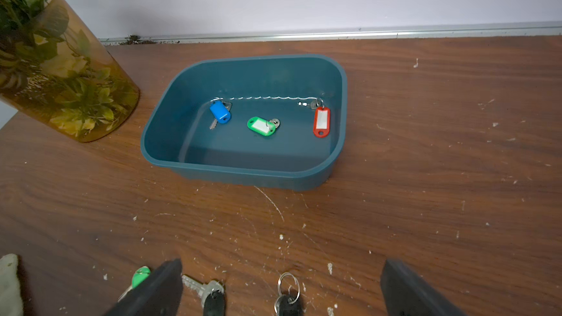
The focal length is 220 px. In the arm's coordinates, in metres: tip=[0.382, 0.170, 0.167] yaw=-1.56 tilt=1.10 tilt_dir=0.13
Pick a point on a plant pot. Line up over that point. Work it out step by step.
Plant pot: at (88, 100)
Going straight down, the gripper lands at: (305, 299)
Gap right in the picture ~ -0.333 m
Gap up in the picture ~ 0.258 m
Picture right, in the arm's axes = (cos(yaw), sin(yaw)) = (cos(-1.56), sin(-1.56)) = (0.011, -1.000)
Picture up, in the arm's axes = (-sin(yaw), cos(yaw)) = (1.000, 0.011)
Move = gap right * picture right + gap up * picture up = -0.333 * (0.011, -1.000) + 0.258 * (1.000, 0.011) = (0.254, 0.336) m
New position = tip + move = (0.382, 0.170) + (0.254, 0.336) = (0.636, 0.506) m
Length of the move = sqrt(0.254**2 + 0.336**2) = 0.421 m
Lined up already (within 0.02 m)? 0.421 >= 0.02, so no
